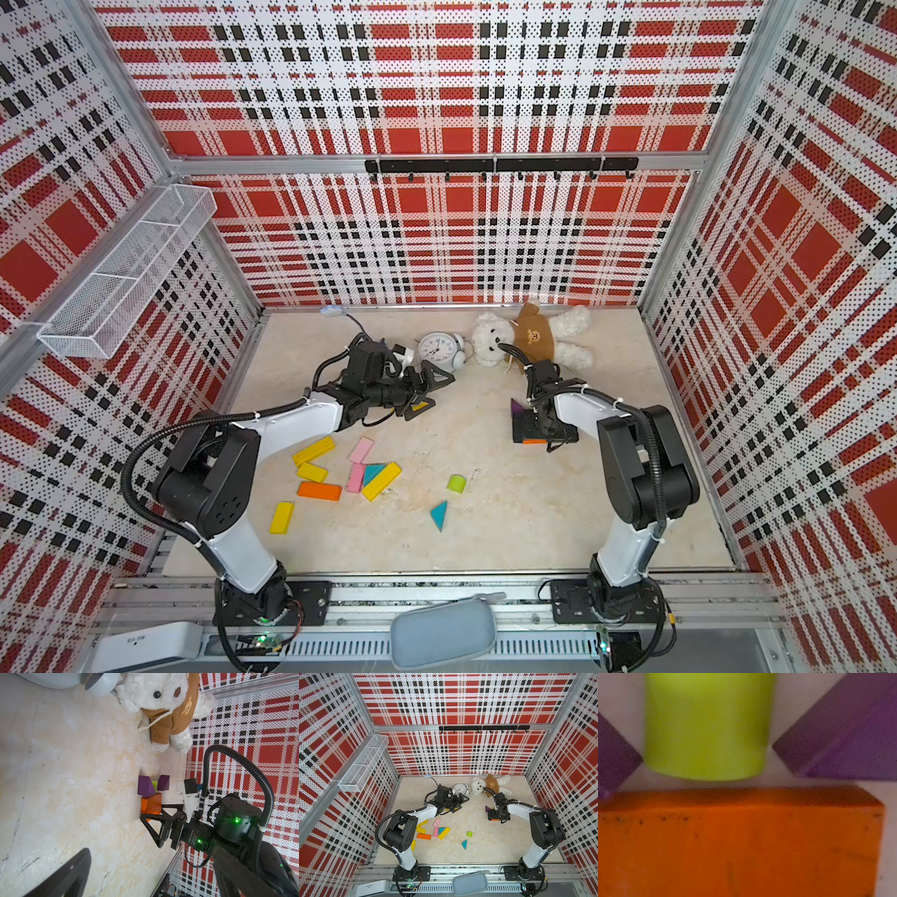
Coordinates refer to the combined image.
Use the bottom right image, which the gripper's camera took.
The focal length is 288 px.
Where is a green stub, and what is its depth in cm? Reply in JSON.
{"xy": [707, 708], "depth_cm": 6.6}
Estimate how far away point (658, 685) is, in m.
0.069
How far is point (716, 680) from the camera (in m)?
0.064
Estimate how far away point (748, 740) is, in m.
0.071
